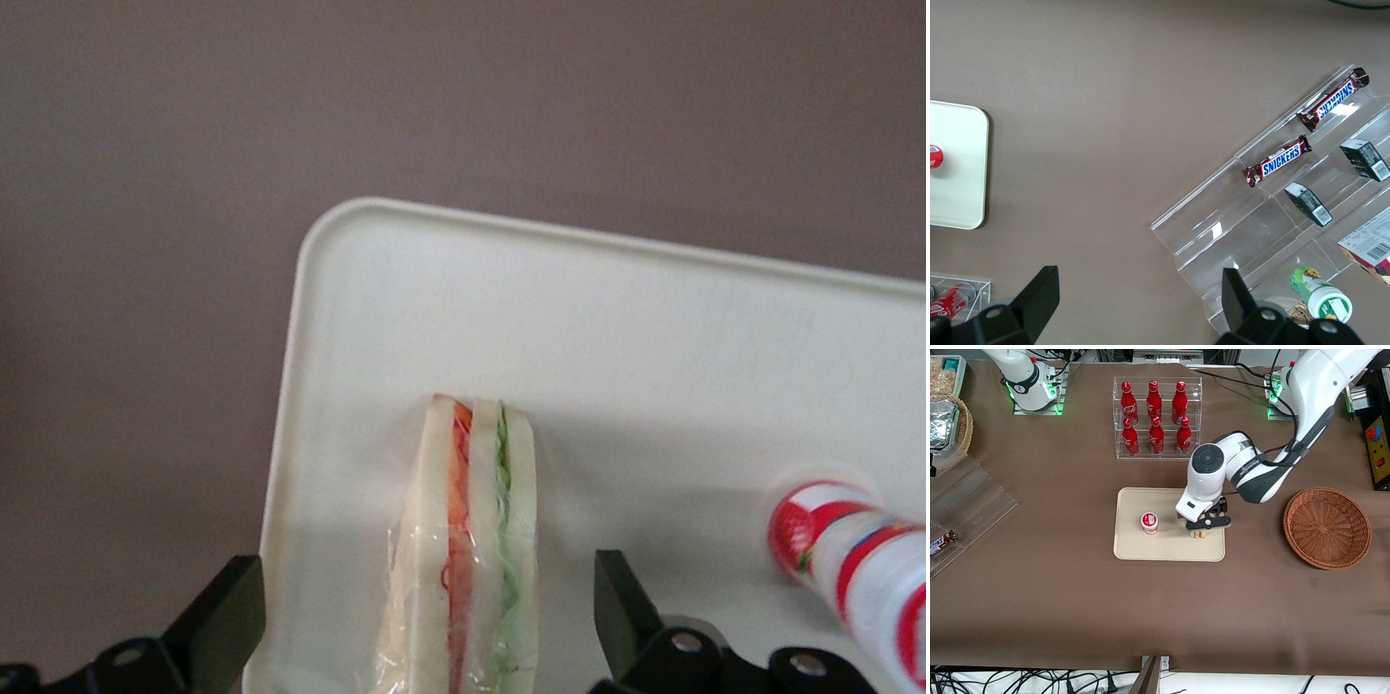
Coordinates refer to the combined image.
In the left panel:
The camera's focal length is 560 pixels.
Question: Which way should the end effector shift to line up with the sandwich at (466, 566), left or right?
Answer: Right, that's it.

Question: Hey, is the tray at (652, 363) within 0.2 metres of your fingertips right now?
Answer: Yes.

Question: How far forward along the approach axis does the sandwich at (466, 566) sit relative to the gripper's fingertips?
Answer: Something like 25 millimetres.

